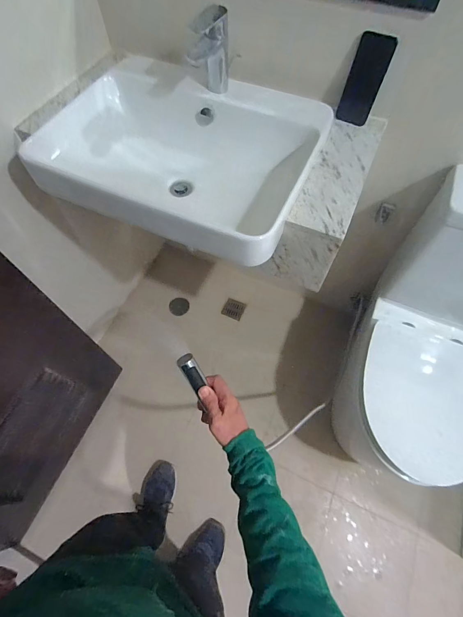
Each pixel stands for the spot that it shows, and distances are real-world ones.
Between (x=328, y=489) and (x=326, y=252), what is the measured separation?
0.973 meters

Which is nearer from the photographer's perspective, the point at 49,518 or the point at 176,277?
the point at 49,518

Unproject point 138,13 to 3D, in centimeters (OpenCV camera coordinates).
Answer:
(-27.2, -85.9, 89.8)

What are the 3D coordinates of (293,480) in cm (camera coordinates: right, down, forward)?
(23.7, 65.5, 117.6)

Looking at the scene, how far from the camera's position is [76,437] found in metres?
1.196

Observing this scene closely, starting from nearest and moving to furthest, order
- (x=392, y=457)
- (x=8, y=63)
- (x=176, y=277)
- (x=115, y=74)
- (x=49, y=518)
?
(x=8, y=63)
(x=115, y=74)
(x=392, y=457)
(x=49, y=518)
(x=176, y=277)

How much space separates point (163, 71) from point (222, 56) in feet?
0.600

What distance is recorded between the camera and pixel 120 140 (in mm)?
799

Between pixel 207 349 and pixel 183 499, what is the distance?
0.616 meters

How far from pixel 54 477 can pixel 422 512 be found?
1370 mm

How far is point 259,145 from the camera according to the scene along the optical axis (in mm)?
756

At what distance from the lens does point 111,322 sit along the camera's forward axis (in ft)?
4.597

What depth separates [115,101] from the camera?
2.610 feet

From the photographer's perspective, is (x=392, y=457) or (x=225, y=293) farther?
(x=225, y=293)

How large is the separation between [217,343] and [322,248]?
3.043 ft

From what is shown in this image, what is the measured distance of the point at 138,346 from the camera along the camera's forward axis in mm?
1352

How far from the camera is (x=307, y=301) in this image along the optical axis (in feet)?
4.672

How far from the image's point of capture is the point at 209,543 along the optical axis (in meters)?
1.004

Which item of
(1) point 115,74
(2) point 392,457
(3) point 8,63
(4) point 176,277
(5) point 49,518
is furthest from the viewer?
(4) point 176,277

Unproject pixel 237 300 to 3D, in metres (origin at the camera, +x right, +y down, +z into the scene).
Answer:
(0.032, -0.041, 1.561)

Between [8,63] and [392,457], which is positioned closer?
[8,63]

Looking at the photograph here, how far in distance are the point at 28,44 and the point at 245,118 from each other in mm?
528

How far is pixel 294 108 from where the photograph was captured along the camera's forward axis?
0.726 metres
